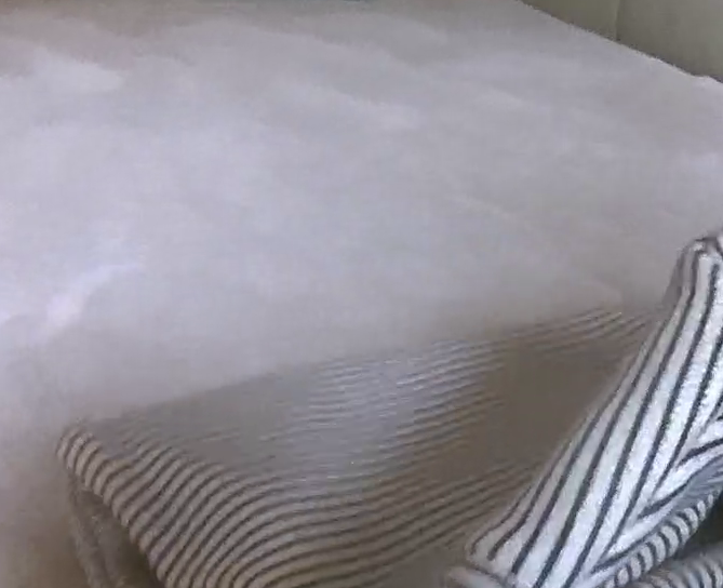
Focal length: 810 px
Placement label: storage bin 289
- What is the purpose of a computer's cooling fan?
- A cooling fan moves air through the computer to carry heat away from its components.
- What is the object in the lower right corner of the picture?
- A folded striped cloth
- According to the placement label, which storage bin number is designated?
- The designated storage bin is number 289.
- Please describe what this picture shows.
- The picture shows a pale, softly wrinkled surface resembling a bed, with a dark-and-white striped fabric folded across its lower part.
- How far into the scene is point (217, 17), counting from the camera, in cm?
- 92.9 cm.
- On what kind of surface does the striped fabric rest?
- The striped fabric rests on a pale, sheet-like surface that resembles a bed.
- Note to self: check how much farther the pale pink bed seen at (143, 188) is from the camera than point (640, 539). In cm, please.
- 35.0 cm.
